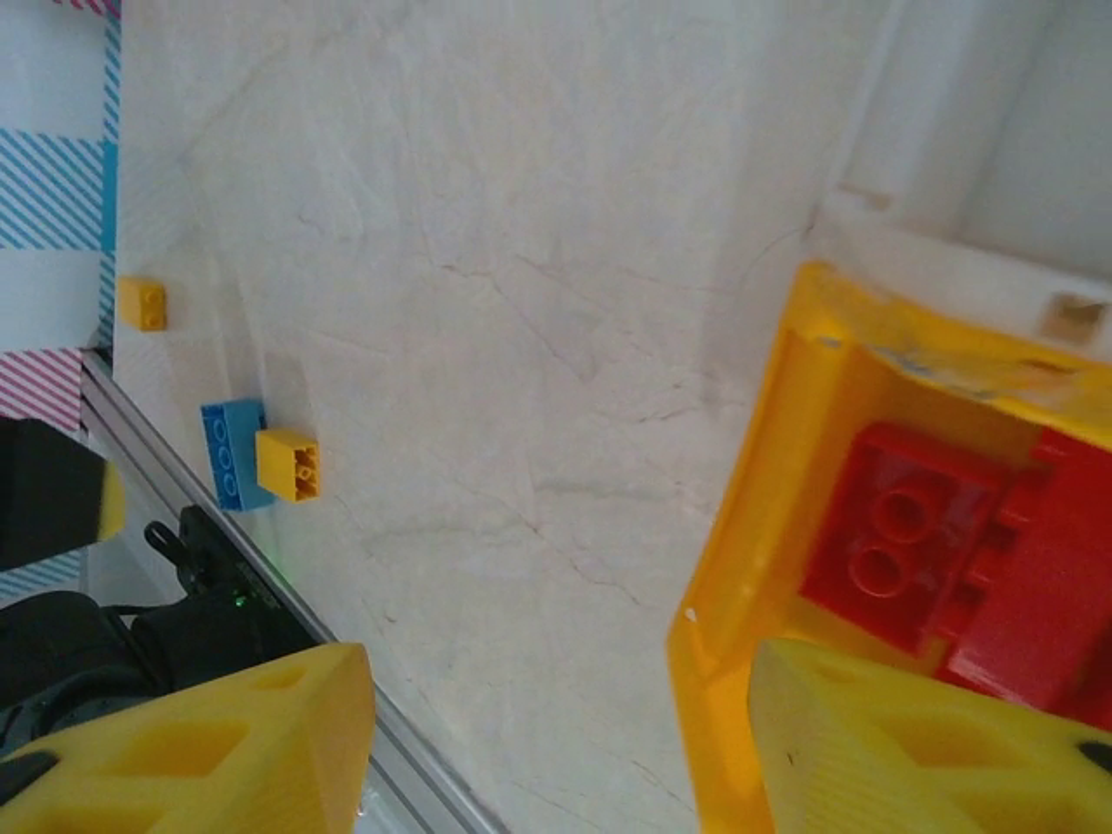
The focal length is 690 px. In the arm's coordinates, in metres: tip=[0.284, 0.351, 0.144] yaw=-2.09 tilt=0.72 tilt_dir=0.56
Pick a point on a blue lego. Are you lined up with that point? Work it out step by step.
Blue lego: at (233, 421)
Going straight down, the gripper lands at: (786, 523)
Error right in the picture ≈ -0.323 m
Error up in the picture ≈ -0.006 m (as if seen from straight overhead; perspective puts the point's pixel above the landing spot)
Picture right, in the arm's axes = (cos(yaw), sin(yaw)) = (cos(-2.09), sin(-2.09)) = (-0.496, -0.868)
Picture up, in the arm's axes = (-sin(yaw), cos(yaw)) = (0.868, -0.496)
Move = error right · picture right + error up · picture up = -0.323 · (-0.496, -0.868) + (-0.006) · (0.868, -0.496) = (0.155, 0.283) m
New position = tip + move = (0.284, 0.351) + (0.155, 0.283) = (0.439, 0.634) m
Length of the move = √(0.155² + 0.283²) = 0.323 m
Lined up (within 0.02 m)? 0.323 ≥ 0.02, so no
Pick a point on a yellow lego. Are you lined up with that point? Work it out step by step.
Yellow lego: at (287, 456)
Going straight down, the gripper lands at: (786, 523)
Error right in the picture ≈ -0.274 m
Error up in the picture ≈ -0.021 m (as if seen from straight overhead; perspective puts the point's pixel above the landing spot)
Picture right, in the arm's axes = (cos(yaw), sin(yaw)) = (cos(-2.09), sin(-2.09)) = (-0.496, -0.868)
Picture up, in the arm's axes = (-sin(yaw), cos(yaw)) = (0.868, -0.496)
Move = error right · picture right + error up · picture up = -0.274 · (-0.496, -0.868) + (-0.021) · (0.868, -0.496) = (0.118, 0.248) m
New position = tip + move = (0.284, 0.351) + (0.118, 0.248) = (0.402, 0.599) m
Length of the move = √(0.118² + 0.248²) = 0.275 m
Lined up (within 0.02 m)? 0.275 ≥ 0.02, so no
